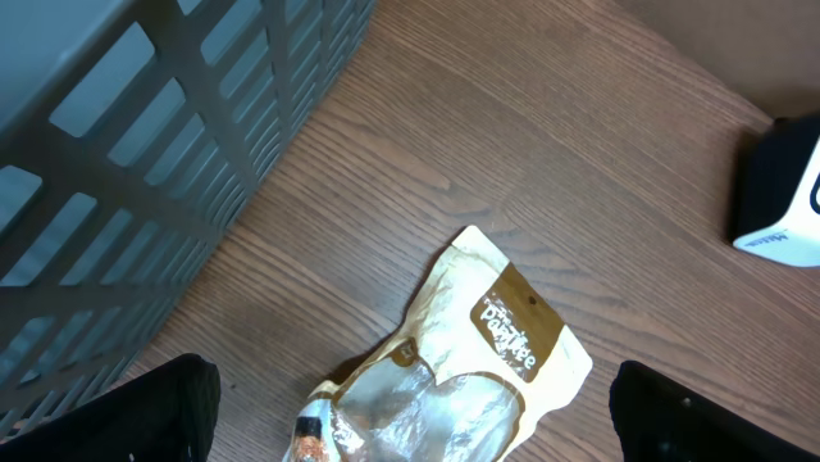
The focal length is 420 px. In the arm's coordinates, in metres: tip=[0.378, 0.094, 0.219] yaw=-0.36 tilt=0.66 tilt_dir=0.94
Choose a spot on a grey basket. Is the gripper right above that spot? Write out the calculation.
Grey basket: at (158, 107)
Going straight down, the gripper lands at: (348, 328)
Gap right in the image ≈ -0.065 m
Gap up in the image ≈ 0.068 m
Image right, in the arm's axes = (cos(yaw), sin(yaw)) = (cos(-0.36), sin(-0.36)) = (0.936, -0.352)
Image up, in the arm's axes = (-sin(yaw), cos(yaw)) = (0.352, 0.936)
Move = gap right × image right + gap up × image up = -0.065 × (0.936, -0.352) + 0.068 × (0.352, 0.936) = (-0.037, 0.087) m
Goal = tip + move = (0.378, 0.094) + (-0.037, 0.087) = (0.341, 0.181) m
Distance to move = √((-0.037)² + 0.087²) = 0.095 m
Lined up (within 0.02 m)? 0.095 ≥ 0.02, so no
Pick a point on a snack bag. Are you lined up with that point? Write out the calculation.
Snack bag: at (482, 365)
Going straight down, the gripper lands at: (348, 328)
Gap right in the image ≈ 0.092 m
Gap up in the image ≈ -0.024 m
Image right, in the arm's axes = (cos(yaw), sin(yaw)) = (cos(-0.36), sin(-0.36)) = (0.936, -0.352)
Image up, in the arm's axes = (-sin(yaw), cos(yaw)) = (0.352, 0.936)
Move = gap right × image right + gap up × image up = 0.092 × (0.936, -0.352) + (-0.024) × (0.352, 0.936) = (0.078, -0.055) m
Goal = tip + move = (0.378, 0.094) + (0.078, -0.055) = (0.456, 0.039) m
Distance to move = √(0.078² + (-0.055)²) = 0.095 m
Lined up (within 0.02 m)? 0.095 ≥ 0.02, so no
